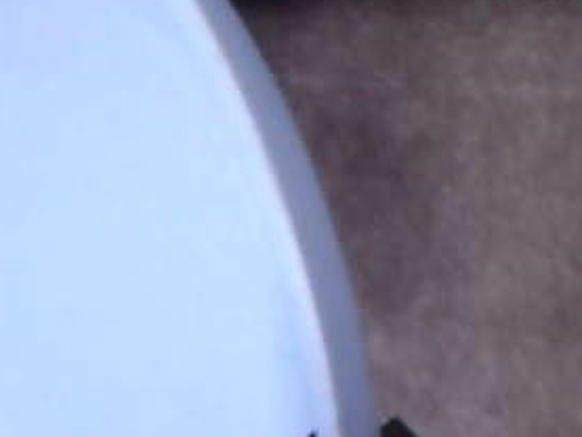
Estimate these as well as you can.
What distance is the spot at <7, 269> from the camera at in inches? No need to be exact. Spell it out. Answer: seven inches
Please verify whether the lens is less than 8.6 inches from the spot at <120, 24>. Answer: yes
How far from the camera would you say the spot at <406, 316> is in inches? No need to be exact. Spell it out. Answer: nine inches
